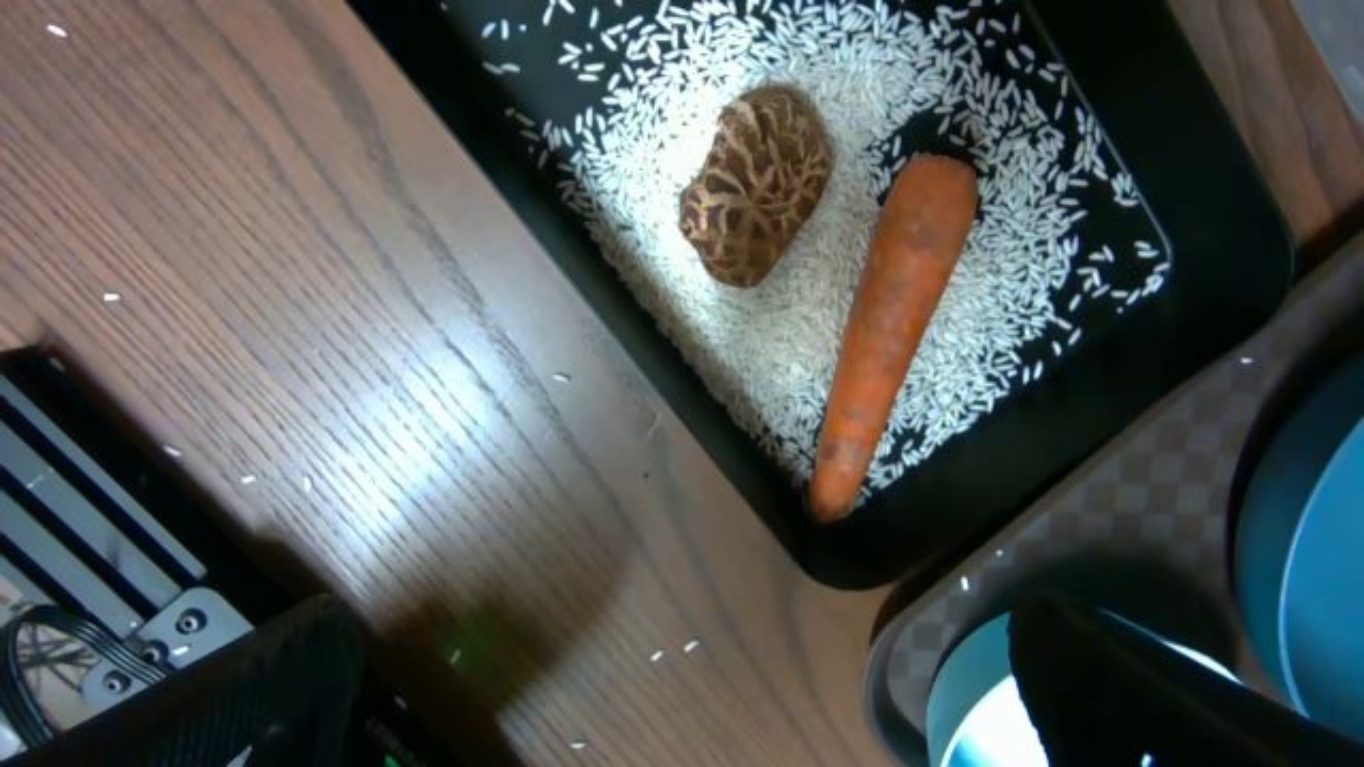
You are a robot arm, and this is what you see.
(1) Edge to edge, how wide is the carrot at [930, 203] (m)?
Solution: About 0.025 metres, judging by the image.
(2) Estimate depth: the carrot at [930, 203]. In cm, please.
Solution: Looks like 22.1 centimetres.
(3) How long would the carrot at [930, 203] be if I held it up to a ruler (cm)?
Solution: About 13.5 centimetres.
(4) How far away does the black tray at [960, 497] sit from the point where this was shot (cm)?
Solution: Roughly 25.9 centimetres from the viewpoint.
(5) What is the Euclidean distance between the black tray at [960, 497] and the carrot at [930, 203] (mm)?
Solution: Looks like 110 millimetres.
